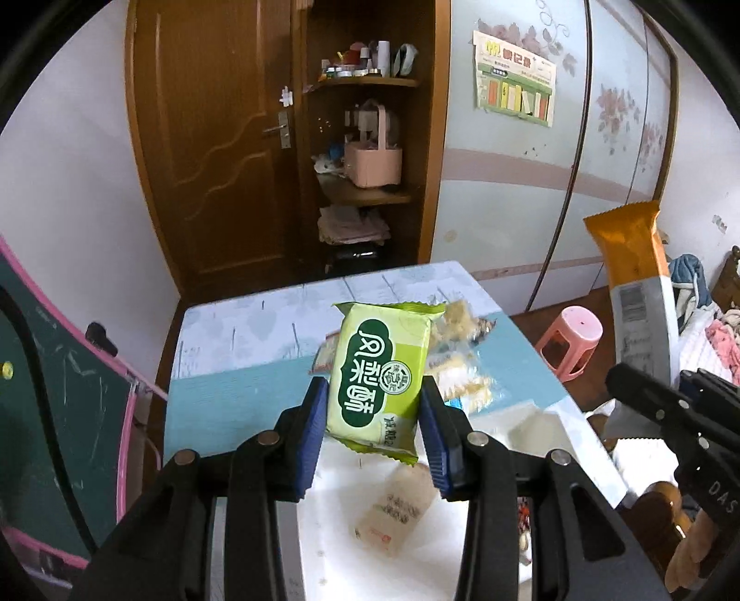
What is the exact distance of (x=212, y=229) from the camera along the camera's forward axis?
130.6 centimetres

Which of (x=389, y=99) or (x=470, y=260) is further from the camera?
(x=470, y=260)

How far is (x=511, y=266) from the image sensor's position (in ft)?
3.989

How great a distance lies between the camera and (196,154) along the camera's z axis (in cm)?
102.0

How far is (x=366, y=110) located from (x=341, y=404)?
0.988m

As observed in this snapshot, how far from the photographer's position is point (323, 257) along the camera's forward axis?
1.468 m

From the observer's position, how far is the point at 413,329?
0.386ft

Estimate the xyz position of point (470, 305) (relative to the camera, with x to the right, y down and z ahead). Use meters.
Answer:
(0.208, -0.017, 0.555)

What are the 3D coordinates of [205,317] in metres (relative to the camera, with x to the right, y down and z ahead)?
(-0.335, 0.008, 0.517)

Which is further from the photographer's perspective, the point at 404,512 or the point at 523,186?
the point at 523,186

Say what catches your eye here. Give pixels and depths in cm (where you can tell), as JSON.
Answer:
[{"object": "table", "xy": [241, 407], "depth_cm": 37.7}, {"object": "green snack pack", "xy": [377, 379], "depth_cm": 11.1}, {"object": "chalkboard", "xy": [60, 398]}, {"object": "pale wrapped snack", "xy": [403, 504], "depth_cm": 27.1}, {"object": "white container", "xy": [523, 426], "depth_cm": 33.2}]

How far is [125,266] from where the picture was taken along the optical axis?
0.889m

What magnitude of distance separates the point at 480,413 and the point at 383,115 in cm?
90.7

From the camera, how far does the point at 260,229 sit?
1.397 m

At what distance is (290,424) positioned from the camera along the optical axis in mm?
84

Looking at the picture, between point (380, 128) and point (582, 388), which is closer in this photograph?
point (380, 128)

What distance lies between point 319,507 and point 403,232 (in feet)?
3.246

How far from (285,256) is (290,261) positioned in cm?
4.3
